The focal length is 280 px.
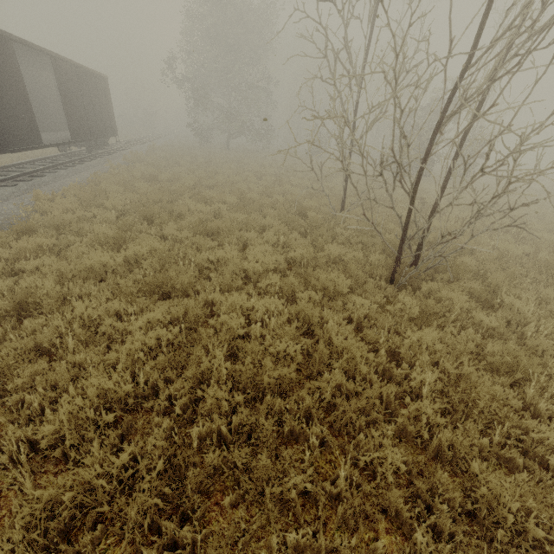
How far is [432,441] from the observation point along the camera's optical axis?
3.29 metres

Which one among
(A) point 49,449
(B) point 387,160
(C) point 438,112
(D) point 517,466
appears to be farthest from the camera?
(C) point 438,112

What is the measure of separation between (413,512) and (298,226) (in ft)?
24.2

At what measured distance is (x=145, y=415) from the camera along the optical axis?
342cm

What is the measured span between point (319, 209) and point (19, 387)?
950 cm

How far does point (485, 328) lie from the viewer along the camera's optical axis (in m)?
4.98

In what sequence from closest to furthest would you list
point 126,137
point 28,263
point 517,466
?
point 517,466 < point 28,263 < point 126,137

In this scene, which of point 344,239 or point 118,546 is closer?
point 118,546

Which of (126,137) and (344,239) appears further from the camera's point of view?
(126,137)

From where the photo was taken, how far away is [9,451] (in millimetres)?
2775

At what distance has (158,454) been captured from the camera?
2.66 metres

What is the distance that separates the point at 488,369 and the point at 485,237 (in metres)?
6.92

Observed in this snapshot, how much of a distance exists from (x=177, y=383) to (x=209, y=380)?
1.30 feet

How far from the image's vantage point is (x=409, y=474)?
2986 mm

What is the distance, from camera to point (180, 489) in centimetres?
252

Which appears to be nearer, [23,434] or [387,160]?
[23,434]

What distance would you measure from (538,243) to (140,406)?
36.3 ft

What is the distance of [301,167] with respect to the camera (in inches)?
806

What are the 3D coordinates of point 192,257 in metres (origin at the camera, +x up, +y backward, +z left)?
(0.43, -6.07, 1.85)

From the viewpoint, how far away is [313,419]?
3316mm

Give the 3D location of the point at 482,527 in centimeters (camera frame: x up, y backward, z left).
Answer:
(-236, -261, -194)

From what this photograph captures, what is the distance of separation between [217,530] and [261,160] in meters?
25.6
